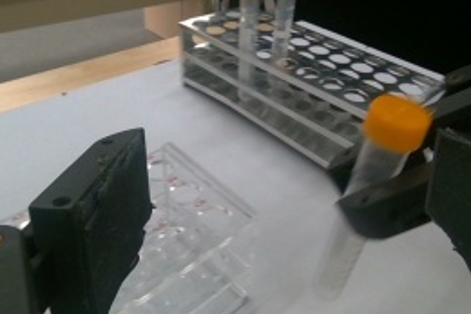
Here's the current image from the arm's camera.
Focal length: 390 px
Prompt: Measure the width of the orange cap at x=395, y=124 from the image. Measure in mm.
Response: 21 millimeters.

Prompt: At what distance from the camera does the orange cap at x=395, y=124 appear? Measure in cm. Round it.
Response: 13 centimeters.

